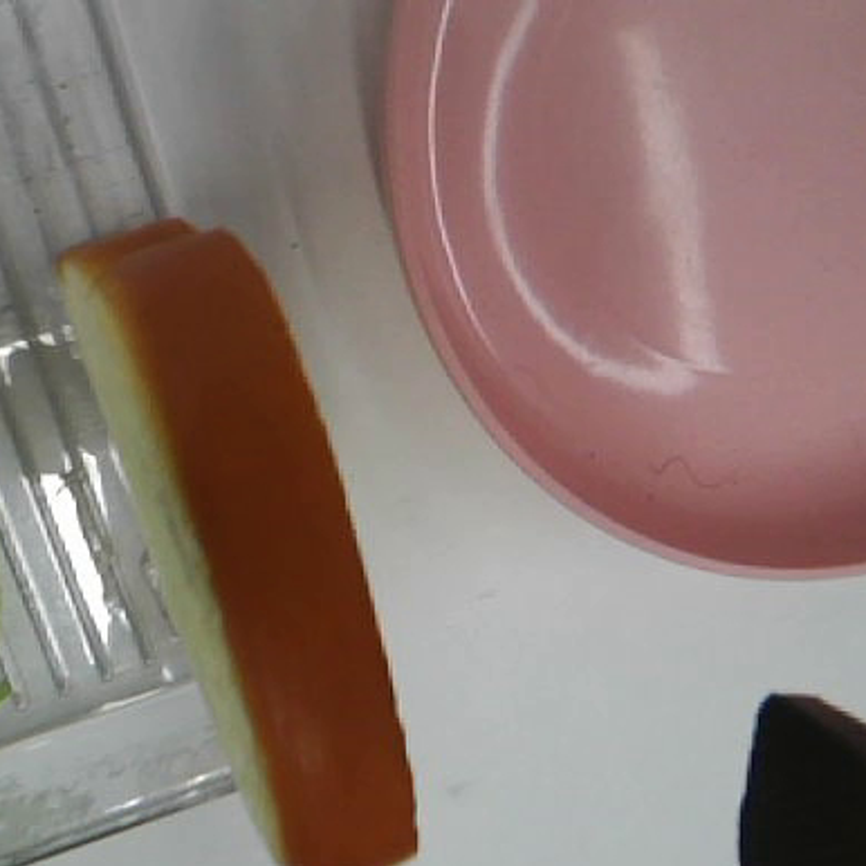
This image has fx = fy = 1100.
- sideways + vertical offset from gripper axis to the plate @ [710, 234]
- Needs 10.4 cm to the right and 3.4 cm up to point at the plate @ [710, 234].
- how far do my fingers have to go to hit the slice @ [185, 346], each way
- 1.4 cm to the left, 4.0 cm up and 3.5 cm forward in the gripper frame.
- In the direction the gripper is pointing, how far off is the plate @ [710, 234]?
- Approximately 17.4 cm.
